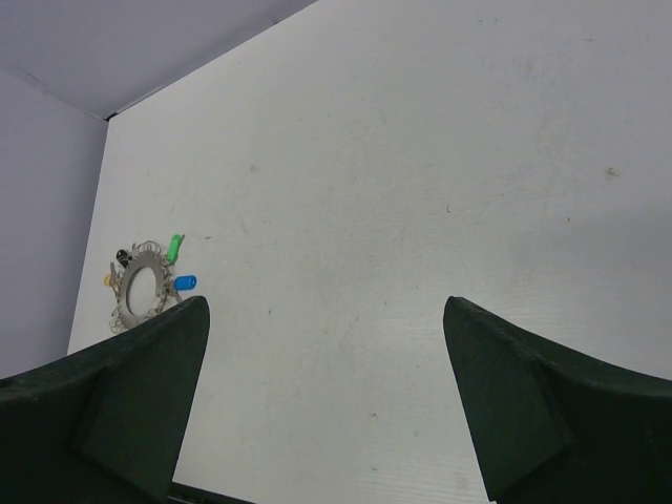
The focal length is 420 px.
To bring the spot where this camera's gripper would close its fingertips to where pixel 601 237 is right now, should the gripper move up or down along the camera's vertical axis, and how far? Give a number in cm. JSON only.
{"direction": "up", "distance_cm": 2.9}

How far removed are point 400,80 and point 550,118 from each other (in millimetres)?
187

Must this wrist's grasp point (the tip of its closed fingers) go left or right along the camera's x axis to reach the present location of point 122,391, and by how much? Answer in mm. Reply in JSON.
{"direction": "left", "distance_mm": 41}

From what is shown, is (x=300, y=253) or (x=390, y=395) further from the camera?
(x=300, y=253)

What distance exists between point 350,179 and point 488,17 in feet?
0.771

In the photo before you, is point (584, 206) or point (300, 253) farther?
point (300, 253)

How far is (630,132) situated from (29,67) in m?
1.008

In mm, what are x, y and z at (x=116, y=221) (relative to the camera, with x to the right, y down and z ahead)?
(-434, -59, 819)

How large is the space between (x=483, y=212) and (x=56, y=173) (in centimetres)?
88.8

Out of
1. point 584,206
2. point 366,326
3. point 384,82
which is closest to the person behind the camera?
point 584,206

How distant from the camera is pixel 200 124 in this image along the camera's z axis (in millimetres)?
731

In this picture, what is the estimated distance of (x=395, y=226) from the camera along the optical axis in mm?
457

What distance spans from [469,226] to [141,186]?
644mm

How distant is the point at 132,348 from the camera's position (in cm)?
9.3

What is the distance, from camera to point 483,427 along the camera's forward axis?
0.363ft

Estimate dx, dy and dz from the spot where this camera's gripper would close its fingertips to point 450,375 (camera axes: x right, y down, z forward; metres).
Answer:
(0.112, 0.098, 0.235)

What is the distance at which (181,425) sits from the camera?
11.9 centimetres

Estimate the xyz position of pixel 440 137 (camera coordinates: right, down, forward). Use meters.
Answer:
(0.117, -0.124, 0.452)

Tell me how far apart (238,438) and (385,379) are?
0.218 metres

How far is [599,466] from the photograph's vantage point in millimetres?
65

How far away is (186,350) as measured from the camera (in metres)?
0.123

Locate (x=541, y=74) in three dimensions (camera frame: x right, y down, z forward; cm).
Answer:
(20.5, -17.5, 40.5)

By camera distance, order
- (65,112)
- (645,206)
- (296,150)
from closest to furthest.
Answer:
(645,206), (296,150), (65,112)

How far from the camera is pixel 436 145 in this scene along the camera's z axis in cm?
45.2

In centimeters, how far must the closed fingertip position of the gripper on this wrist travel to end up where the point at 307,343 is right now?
35.0

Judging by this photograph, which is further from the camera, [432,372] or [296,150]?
[296,150]

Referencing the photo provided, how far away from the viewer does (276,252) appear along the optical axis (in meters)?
0.549
